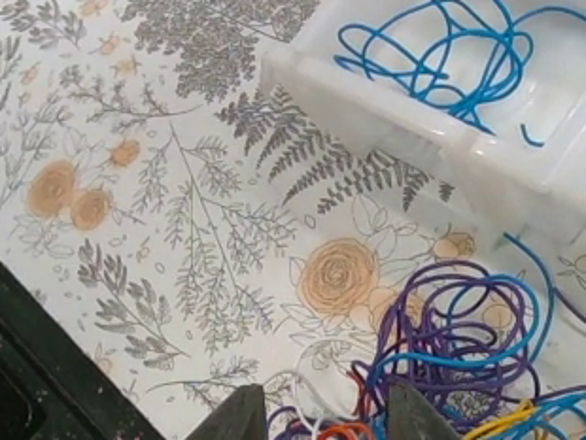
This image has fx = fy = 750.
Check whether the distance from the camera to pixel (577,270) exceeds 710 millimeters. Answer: no
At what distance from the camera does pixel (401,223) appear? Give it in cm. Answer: 35 centimeters
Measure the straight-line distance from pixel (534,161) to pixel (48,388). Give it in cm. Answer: 29 centimeters
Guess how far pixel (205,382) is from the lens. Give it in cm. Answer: 36 centimeters
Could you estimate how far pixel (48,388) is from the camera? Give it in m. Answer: 0.41 meters
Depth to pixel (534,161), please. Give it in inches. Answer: 10 inches
